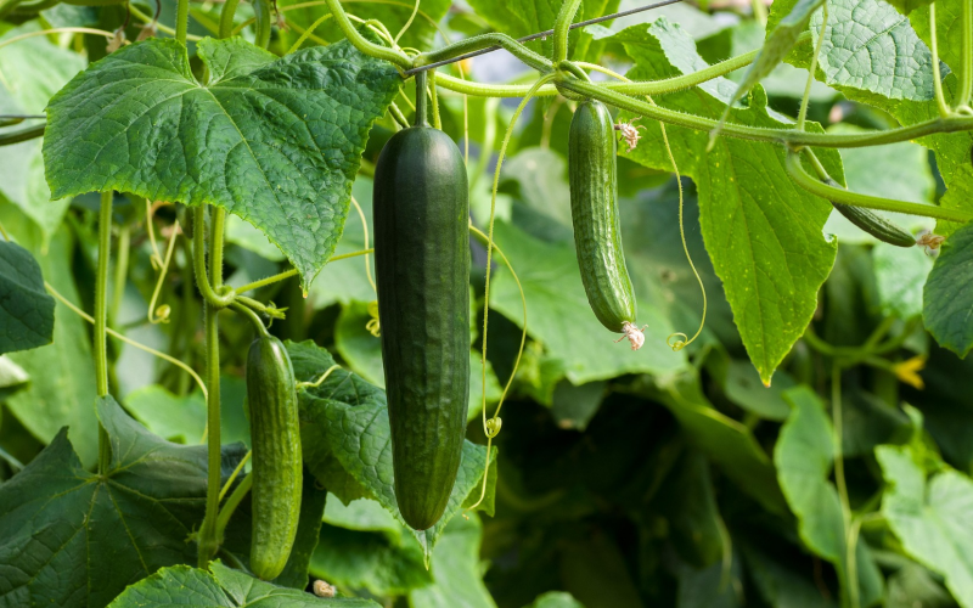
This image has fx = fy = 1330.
Prompt: Determine whether the dark green cucumber @ (423, 311) is narrower than 53 millimeters.
Response: Yep.

Prompt: Tell me: the cucumber leaf @ (740, 198) or the dark green cucumber @ (423, 311), which is nearer the camera? Answer in a sentence.
Response: In the depth comparison of the cucumber leaf @ (740, 198) and the dark green cucumber @ (423, 311), the closer one is the dark green cucumber.

Prompt: What is the true 3D distance from the green stem @ (212, 383) to the dark green cucumber @ (423, 311)? Answer in mm. Answer in a sentence.
Response: The distance of the green stem @ (212, 383) from the dark green cucumber @ (423, 311) is about 145 millimeters.

Prompt: What's the real length of the dark green cucumber @ (423, 311), longest dimension? Answer in mm. Answer in a sentence.
Response: Measured end to end, the dark green cucumber @ (423, 311) is approximately 175 millimeters.

Prompt: Please work out how wide the green stem @ (212, 383) is. Answer in mm. Answer in a sentence.
Response: The green stem @ (212, 383) measures 6 millimeters across.

Prompt: How far apart, point to point, are the cucumber leaf @ (740, 198) and the tendril @ (499, 165)? Answer in mm. Answer in a sentence.
Response: The tendril @ (499, 165) lies at a distance from the cucumber leaf @ (740, 198) of about 176 millimeters.

Prompt: Quick one: depth of the tendril @ (499, 165)? Answer in mm. Answer in a sentence.
Response: The distance from the camera to the tendril @ (499, 165) comes out to 537 millimeters.

Prompt: So how far away from us is the green stem @ (212, 383) in this picture? Answer in mm. Answer in a sentence.
Response: The camera is separated from the green stem @ (212, 383) by 611 millimeters.

